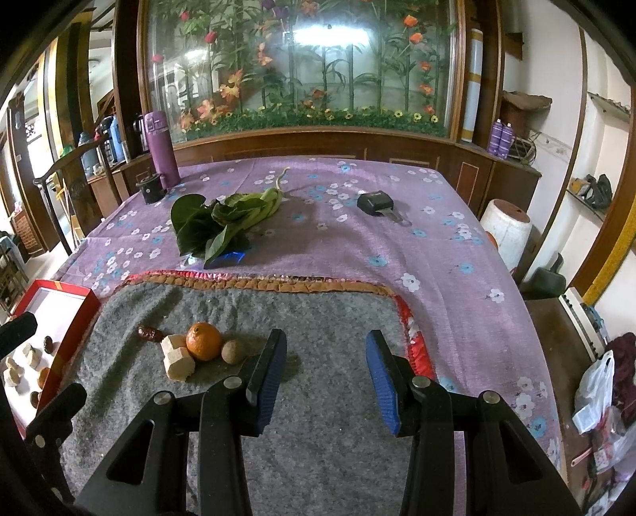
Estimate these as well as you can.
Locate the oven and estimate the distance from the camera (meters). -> not visible
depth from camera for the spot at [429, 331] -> ~0.227m
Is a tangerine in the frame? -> yep
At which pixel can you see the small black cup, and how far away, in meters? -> [151, 189], 0.460m
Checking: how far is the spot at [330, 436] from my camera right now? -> ~0.156m
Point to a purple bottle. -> [161, 149]
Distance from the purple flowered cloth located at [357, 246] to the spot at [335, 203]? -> ~0.130m
